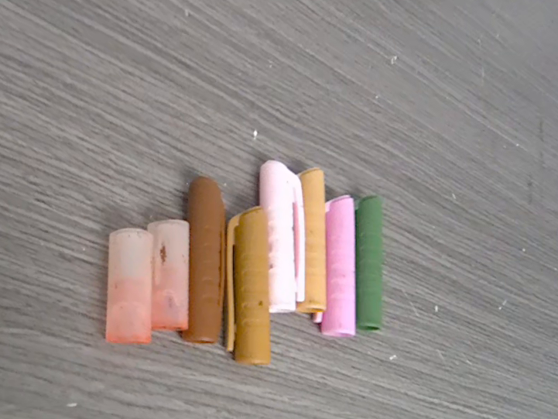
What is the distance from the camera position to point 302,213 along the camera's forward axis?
0.753ft

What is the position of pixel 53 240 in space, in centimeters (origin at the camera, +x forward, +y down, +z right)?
(16.3, 0.9, -7.5)

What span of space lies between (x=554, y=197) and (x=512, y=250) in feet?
0.220

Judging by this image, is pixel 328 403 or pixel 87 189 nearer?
pixel 87 189

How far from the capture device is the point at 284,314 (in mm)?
227

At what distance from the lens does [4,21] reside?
170 millimetres

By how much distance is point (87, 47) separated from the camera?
0.627ft

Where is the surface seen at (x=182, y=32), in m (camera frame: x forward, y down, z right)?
(0.225, -0.069, -0.042)

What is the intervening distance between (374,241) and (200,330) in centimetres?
10.3

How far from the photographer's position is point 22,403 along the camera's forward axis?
5.63 inches

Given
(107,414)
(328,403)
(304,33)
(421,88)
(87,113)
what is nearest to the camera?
(107,414)

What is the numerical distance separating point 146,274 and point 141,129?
0.057 metres

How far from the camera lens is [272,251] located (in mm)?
216

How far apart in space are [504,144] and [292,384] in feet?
0.734

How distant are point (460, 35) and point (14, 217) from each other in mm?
301

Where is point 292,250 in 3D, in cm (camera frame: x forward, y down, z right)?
(22.0, 1.6, 0.3)

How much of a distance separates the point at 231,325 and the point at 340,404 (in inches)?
2.72

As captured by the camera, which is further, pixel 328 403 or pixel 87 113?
pixel 328 403

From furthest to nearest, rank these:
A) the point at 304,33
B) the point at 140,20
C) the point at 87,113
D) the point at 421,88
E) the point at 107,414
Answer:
the point at 421,88, the point at 304,33, the point at 140,20, the point at 87,113, the point at 107,414

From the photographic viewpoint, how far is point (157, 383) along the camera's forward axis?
0.585 feet

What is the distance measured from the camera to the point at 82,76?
0.613 feet

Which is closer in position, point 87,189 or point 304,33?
point 87,189

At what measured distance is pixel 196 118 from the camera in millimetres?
219
